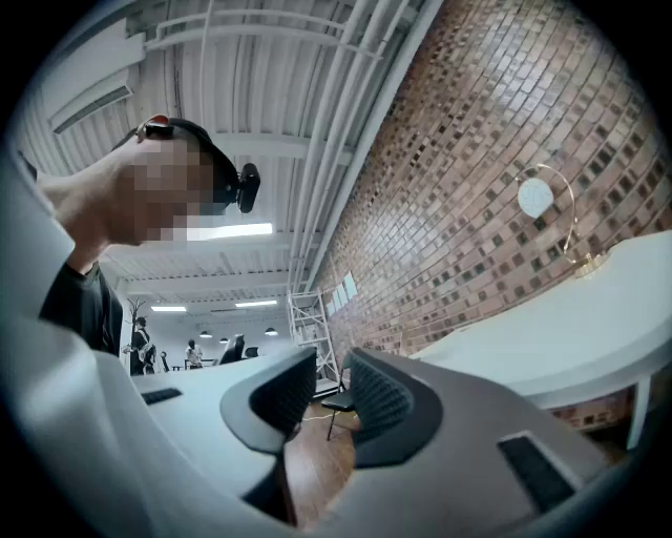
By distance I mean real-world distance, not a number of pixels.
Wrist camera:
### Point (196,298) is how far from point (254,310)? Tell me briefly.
Point (254,310) and point (196,298) sit about 192.1 cm from each other.

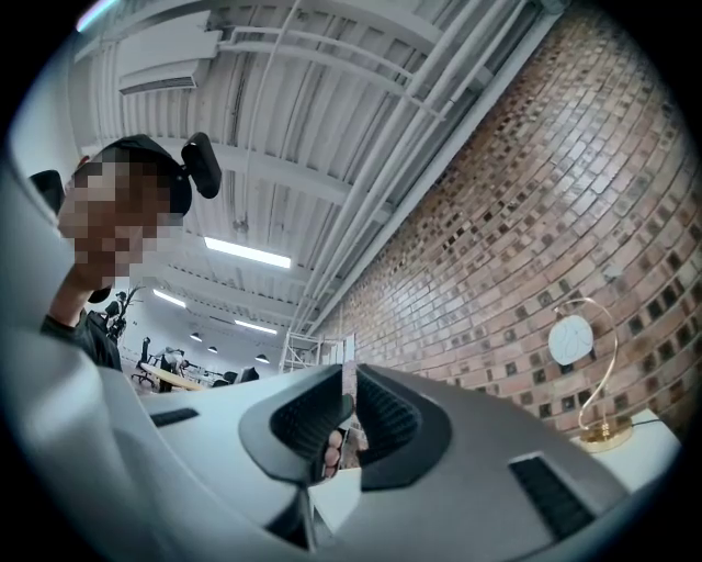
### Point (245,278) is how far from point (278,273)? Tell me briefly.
Point (278,273) and point (245,278) sit about 120.8 cm from each other.

